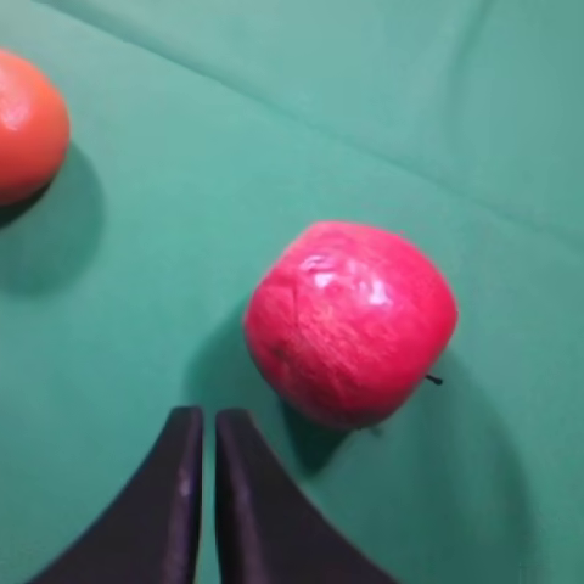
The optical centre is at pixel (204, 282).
- What are the coordinates, in centimetres, of the apple in a camera-centered frame with axes x right, y down, z forward?
= [5.0, 1.4, 20.6]
